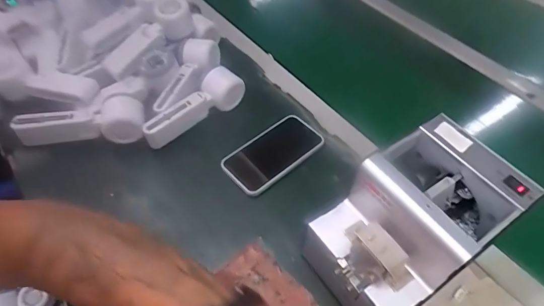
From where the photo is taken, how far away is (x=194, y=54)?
1.840 feet

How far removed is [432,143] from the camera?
1.303 feet

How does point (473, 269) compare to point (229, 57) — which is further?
point (229, 57)

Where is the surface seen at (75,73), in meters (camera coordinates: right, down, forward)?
(-0.286, -0.116, 0.544)

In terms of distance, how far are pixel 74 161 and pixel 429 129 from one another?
0.46 meters

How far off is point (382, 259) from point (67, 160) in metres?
0.43

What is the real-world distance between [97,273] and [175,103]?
0.29 m

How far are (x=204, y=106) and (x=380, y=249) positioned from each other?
0.32 metres

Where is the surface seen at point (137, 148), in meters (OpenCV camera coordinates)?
(-0.190, -0.007, 0.527)

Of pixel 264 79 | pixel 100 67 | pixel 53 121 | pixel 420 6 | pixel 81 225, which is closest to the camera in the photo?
pixel 81 225

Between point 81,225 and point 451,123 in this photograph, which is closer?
point 81,225

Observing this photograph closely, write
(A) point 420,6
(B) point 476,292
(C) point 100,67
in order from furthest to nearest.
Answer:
(A) point 420,6, (C) point 100,67, (B) point 476,292

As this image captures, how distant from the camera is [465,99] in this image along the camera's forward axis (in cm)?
97.0

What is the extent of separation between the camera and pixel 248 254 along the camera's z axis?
0.40m

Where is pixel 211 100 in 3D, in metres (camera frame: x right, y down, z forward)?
(-0.088, -0.077, 0.548)

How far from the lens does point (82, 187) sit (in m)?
0.54

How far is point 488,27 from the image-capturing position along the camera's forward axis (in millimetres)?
1197

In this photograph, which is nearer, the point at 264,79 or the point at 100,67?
the point at 100,67

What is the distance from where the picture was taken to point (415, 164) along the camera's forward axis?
1.373 ft

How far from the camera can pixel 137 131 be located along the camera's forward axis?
0.51 m

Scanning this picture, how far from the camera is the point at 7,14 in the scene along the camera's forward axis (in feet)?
1.89

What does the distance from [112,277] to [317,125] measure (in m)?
0.37

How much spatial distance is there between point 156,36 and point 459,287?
0.52 m
